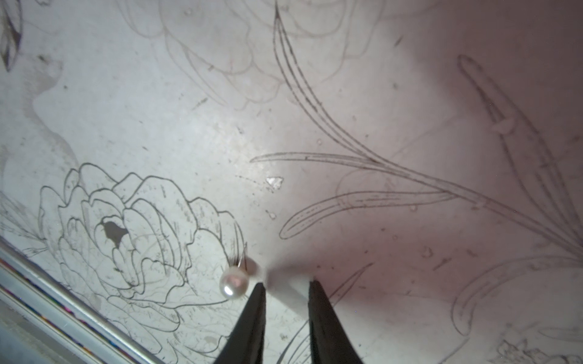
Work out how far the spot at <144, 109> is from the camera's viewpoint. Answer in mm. 84 mm
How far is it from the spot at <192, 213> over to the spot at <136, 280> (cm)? 6.5 cm
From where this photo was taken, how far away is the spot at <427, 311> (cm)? 8.9 cm
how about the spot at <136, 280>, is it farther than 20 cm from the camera nope
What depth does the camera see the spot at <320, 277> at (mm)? 94 mm
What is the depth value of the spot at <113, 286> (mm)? 127 mm
